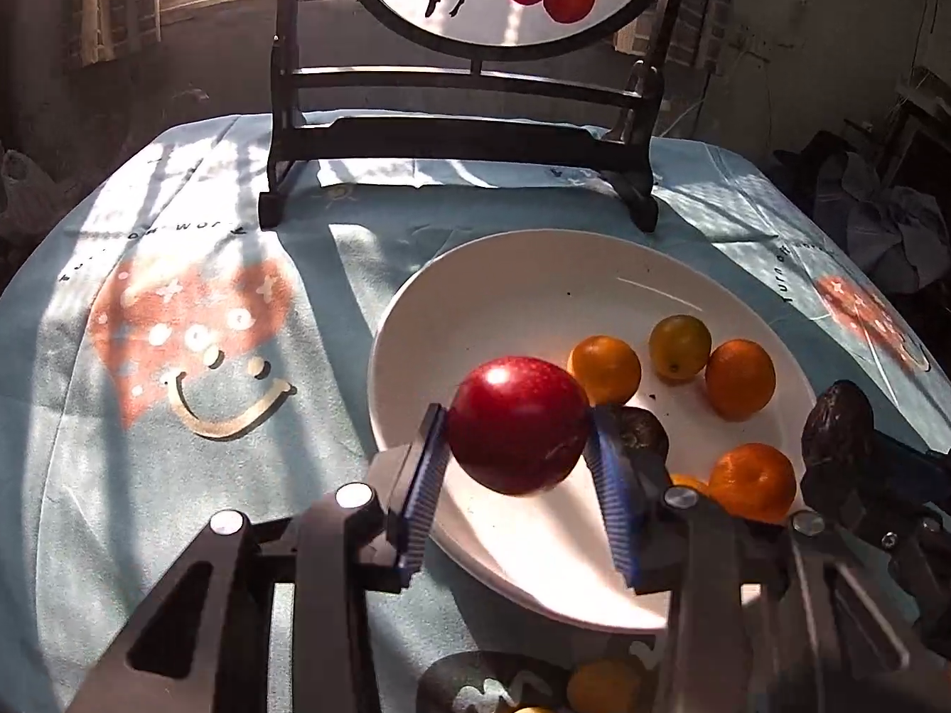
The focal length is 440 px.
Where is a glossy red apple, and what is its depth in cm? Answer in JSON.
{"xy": [517, 424], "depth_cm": 10.2}
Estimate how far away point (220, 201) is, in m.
0.323
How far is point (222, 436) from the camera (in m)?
0.175
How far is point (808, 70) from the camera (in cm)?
97.4
